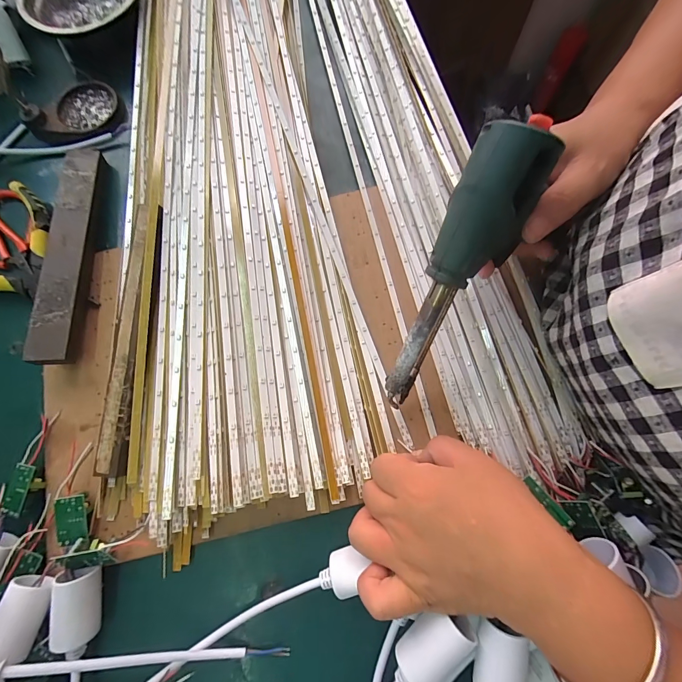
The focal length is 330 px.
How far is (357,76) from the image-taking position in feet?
1.094

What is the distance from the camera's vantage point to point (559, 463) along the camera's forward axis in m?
0.247

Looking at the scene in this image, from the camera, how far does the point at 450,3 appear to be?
801 mm

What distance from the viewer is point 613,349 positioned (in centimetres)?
18.1

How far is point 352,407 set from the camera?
25.8 cm

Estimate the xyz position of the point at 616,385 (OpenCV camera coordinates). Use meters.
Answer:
(0.154, 0.025, 0.185)

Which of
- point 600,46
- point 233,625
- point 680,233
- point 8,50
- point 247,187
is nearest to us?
point 680,233

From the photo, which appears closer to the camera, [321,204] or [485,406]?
[485,406]

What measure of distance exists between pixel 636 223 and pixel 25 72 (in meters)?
0.571

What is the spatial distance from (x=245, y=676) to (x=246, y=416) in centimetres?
17.9

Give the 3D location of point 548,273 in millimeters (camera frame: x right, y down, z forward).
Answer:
(169, -55, 271)

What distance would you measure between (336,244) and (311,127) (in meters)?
0.129

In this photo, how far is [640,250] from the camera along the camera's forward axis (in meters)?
0.172

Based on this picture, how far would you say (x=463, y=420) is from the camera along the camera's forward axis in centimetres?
26.0

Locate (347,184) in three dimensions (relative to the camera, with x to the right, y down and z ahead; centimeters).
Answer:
(0.6, -14.8, 31.5)

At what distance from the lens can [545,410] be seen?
256 millimetres

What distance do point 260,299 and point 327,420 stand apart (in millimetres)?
109

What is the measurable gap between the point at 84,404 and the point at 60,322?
7.0 centimetres

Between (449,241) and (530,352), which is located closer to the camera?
(449,241)

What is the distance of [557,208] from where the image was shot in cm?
20.0

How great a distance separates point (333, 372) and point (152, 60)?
0.354 meters

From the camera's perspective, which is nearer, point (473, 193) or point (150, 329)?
point (473, 193)

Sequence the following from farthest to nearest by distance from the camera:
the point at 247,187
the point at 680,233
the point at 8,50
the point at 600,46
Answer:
the point at 600,46 > the point at 8,50 > the point at 247,187 > the point at 680,233
